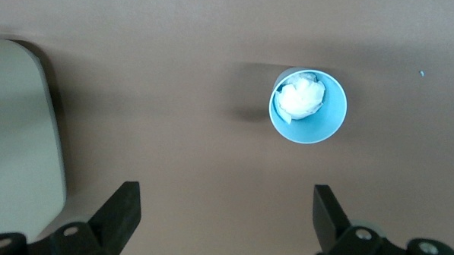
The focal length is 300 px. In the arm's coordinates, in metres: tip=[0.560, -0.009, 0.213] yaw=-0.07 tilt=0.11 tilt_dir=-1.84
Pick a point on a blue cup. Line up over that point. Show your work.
Blue cup: pixel (318, 127)
Where the gripper would land: (241, 104)
Offset right in the picture ≈ 0.085 m
Offset up in the picture ≈ -0.012 m
Picture right, in the arm's axes = (cos(yaw), sin(yaw)) = (cos(-0.07), sin(-0.07)) = (0.998, -0.070)
Picture up, in the arm's axes = (-sin(yaw), cos(yaw)) = (0.070, 0.998)
Move = offset right × picture right + offset up × picture up = 0.085 × (0.998, -0.070) + (-0.012) × (0.070, 0.998) = (0.084, -0.018) m
Target = tip + move = (0.560, -0.009) + (0.084, -0.018) = (0.644, -0.027) m
Distance to move = √(0.084² + (-0.018)²) = 0.086 m
Lined up before moving (within 0.02 m)? 0.086 ≥ 0.02, so no
